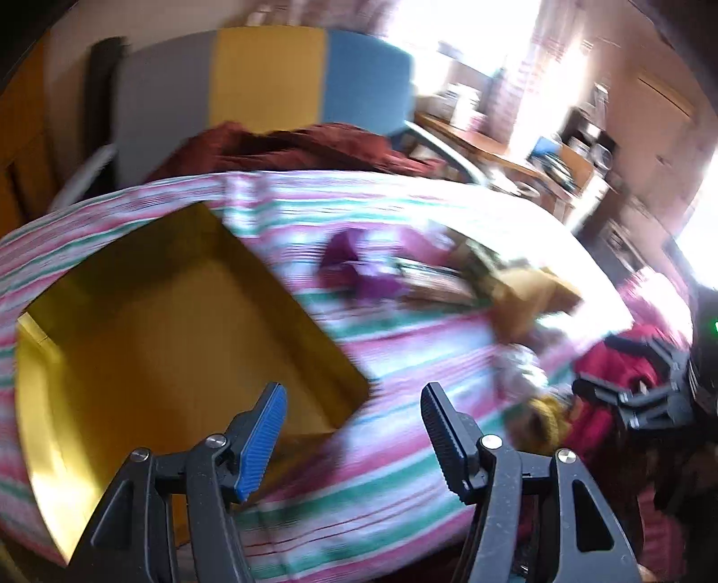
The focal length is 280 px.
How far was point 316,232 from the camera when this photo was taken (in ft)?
1.059

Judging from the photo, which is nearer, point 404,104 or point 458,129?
point 404,104

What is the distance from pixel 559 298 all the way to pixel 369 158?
18.86 inches

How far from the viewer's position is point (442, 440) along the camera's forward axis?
83 millimetres

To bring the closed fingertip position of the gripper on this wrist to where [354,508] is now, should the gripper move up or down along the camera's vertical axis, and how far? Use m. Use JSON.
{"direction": "down", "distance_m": 0.100}

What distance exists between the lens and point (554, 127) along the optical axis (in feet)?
4.217

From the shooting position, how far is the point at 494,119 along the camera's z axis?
3.712 ft

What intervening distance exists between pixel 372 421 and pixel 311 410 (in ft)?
0.155

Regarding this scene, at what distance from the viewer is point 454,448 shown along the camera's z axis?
7.3 centimetres

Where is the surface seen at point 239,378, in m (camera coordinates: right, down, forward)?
(-0.090, 0.051, 0.202)

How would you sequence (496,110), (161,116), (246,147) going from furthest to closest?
(496,110), (161,116), (246,147)

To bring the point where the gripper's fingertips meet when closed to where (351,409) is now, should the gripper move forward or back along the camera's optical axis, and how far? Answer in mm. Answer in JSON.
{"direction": "forward", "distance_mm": 57}

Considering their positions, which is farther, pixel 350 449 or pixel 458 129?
pixel 458 129

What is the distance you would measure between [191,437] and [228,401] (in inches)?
1.66

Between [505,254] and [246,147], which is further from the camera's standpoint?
[246,147]

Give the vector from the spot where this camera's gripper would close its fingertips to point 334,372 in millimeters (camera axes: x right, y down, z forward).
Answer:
(-13, 8, 67)

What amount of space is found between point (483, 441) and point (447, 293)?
0.754 ft

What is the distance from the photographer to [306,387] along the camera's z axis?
21.0 centimetres

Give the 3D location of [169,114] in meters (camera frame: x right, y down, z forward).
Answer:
(-0.582, -0.633, 0.554)

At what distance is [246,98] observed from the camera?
0.631 meters

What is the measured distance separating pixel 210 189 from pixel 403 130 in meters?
0.872

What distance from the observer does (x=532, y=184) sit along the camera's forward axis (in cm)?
143.5

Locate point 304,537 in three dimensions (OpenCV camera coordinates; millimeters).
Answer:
(-32, 149, 139)

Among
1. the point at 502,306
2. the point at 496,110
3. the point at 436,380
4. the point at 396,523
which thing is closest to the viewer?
the point at 396,523

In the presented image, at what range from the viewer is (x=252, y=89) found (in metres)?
0.616

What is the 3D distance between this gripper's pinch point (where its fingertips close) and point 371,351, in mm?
109

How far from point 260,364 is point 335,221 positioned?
0.710 ft
